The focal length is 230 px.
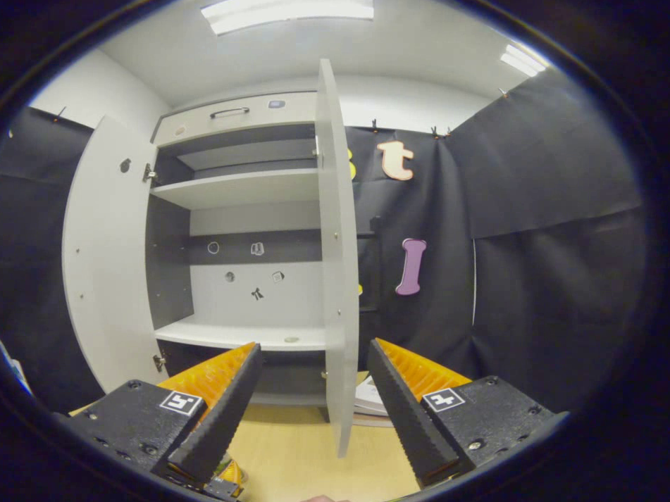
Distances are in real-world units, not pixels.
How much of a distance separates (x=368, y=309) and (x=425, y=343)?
39.3cm

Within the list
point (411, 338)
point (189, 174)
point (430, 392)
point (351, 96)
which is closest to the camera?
point (430, 392)

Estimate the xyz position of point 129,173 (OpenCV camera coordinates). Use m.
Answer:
(-0.474, -0.217, 0.333)

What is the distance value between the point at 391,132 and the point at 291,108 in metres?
0.854

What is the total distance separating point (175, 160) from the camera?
1.755 feet

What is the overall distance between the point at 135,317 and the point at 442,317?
1181 mm

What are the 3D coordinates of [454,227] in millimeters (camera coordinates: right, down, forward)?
(584, -130, 990)

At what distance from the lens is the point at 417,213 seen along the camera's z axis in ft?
3.279

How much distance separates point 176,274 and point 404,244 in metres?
0.904

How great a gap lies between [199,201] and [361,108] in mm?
1176

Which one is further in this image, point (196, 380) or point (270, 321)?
point (270, 321)

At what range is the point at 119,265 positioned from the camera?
32.4cm

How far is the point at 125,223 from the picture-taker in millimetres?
343

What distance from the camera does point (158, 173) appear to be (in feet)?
1.494

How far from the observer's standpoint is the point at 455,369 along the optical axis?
93.9cm

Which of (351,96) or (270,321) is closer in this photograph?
(270,321)

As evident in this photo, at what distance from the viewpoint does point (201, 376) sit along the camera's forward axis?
85 mm

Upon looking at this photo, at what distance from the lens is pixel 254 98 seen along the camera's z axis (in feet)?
1.563

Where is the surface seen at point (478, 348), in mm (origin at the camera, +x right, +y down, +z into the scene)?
(736, 534, 868)

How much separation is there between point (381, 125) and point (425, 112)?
409 mm

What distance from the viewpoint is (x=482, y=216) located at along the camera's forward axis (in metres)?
0.898

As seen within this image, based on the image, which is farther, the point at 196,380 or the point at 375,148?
the point at 375,148

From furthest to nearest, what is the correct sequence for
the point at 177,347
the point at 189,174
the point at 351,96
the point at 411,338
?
the point at 351,96, the point at 411,338, the point at 189,174, the point at 177,347
